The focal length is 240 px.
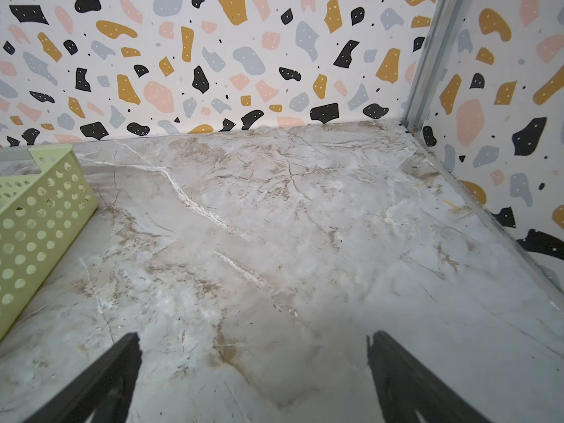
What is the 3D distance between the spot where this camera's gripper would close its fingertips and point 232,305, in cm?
13.3

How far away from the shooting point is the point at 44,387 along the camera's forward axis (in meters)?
0.168

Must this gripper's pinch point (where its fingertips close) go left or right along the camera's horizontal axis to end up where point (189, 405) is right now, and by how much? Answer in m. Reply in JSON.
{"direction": "left", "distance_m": 0.058}

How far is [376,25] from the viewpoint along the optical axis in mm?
412

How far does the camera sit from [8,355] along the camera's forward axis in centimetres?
18.1

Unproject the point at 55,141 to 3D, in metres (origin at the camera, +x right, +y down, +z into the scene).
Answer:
(-0.517, -0.150, 0.484)

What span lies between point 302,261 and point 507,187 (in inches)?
11.61

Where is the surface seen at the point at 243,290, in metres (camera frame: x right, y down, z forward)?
(-0.039, 0.072, 0.228)

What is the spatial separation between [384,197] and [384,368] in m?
0.255

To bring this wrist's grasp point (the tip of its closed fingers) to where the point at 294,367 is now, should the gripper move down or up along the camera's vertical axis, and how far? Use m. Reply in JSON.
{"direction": "down", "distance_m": 0.061}

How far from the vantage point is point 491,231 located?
27.9cm

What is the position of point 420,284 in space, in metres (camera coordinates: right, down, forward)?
(0.126, 0.063, 0.234)

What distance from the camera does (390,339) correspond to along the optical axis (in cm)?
9.2

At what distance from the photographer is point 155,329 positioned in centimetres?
20.2

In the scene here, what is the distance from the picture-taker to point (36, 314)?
0.675ft

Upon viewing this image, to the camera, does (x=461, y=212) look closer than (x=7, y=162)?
Yes

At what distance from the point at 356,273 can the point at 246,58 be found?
38.9cm

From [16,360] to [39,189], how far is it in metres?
0.149

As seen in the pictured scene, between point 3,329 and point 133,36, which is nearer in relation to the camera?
point 3,329

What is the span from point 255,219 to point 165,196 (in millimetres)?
143

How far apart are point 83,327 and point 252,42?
44.9 cm

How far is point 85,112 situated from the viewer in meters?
0.454

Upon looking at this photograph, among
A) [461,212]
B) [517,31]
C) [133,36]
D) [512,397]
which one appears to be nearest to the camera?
[512,397]

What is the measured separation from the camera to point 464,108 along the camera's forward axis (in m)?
0.401

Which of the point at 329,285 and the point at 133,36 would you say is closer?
the point at 329,285

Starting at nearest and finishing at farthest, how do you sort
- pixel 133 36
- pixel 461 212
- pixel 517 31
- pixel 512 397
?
pixel 512 397, pixel 461 212, pixel 517 31, pixel 133 36

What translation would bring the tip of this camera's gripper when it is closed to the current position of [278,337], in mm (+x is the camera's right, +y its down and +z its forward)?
(6, 48, 105)
